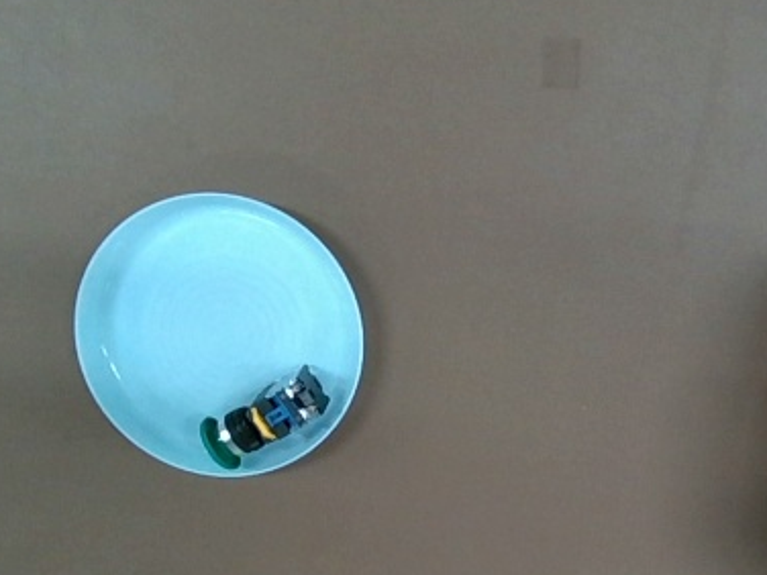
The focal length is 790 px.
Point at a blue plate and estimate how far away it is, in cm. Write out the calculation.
Position in the image: (213, 294)
Edge pixels: (76, 335), (362, 335)
Size in pixels = 362 − 76 = 286 px
Actual size ≈ 18.4 cm
Depth = focal length × actual size / size in pixels = 790 × 18.4 / 286 = 50.8 cm
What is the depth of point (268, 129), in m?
0.49
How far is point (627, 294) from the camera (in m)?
0.52
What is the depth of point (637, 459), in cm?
54.1
